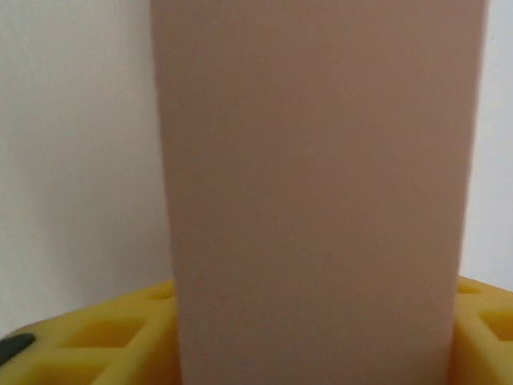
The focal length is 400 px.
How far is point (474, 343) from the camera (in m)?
0.061
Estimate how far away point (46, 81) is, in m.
0.104
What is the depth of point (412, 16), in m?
0.052
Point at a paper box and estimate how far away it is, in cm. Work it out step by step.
Location: (317, 140)
Endpoints: (161, 139), (473, 139)
Size in pixels = 473 − 161 = 312 px
Physical size ≈ 4.3 cm
Depth = focal length × physical size ÷ size in pixels = 400 × 4.3 ÷ 312 = 5.5 cm
